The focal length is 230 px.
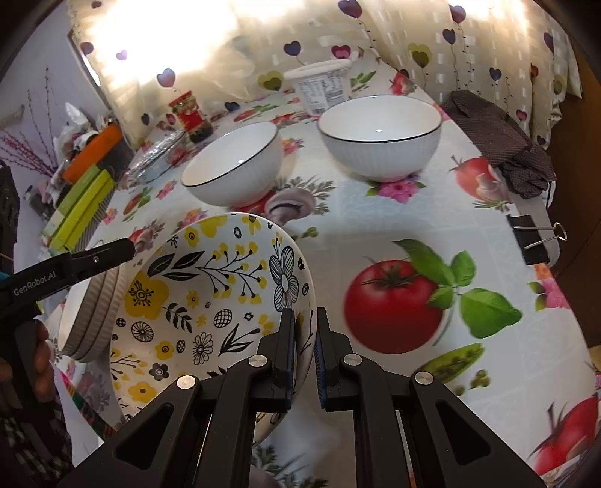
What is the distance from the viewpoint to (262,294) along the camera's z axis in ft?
0.566

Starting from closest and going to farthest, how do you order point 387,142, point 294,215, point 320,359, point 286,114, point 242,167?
point 320,359, point 387,142, point 242,167, point 294,215, point 286,114

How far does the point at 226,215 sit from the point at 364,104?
0.622 ft

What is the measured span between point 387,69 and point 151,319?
0.548 m

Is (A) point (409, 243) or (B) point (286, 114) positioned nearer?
(A) point (409, 243)

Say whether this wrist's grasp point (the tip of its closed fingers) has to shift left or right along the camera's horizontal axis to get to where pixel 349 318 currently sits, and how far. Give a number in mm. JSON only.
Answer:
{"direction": "right", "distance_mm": 32}

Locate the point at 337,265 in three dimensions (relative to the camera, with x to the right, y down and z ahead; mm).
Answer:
(28, 8, 173)

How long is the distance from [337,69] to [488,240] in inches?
12.31

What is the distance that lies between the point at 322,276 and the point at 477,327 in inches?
4.69

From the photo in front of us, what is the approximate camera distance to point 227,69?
455mm

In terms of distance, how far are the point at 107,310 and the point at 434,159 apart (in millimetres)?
403

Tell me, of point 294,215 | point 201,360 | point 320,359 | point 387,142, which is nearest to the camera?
point 320,359

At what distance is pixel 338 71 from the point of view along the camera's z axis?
0.884 ft

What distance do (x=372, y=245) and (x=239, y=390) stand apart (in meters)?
0.143

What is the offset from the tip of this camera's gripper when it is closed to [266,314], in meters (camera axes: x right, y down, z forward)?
(-0.026, 0.008, 0.038)

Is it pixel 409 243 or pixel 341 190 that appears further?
pixel 341 190

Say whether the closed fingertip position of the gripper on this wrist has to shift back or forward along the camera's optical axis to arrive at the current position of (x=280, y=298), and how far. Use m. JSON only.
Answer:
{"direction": "forward", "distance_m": 0.030}

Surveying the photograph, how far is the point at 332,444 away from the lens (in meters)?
0.101

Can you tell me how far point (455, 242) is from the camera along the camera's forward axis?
0.492 ft

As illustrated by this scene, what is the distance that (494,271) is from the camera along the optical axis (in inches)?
4.95

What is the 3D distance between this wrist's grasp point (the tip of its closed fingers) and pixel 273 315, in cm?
4.0

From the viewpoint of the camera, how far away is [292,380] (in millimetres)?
76

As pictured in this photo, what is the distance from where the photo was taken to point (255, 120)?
1.443 ft

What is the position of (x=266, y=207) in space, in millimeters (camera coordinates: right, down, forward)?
(-35, -51, 241)

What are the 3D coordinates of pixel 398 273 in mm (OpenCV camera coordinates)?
(70, 13, 154)

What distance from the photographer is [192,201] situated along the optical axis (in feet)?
1.014

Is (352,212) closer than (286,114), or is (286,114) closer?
(352,212)
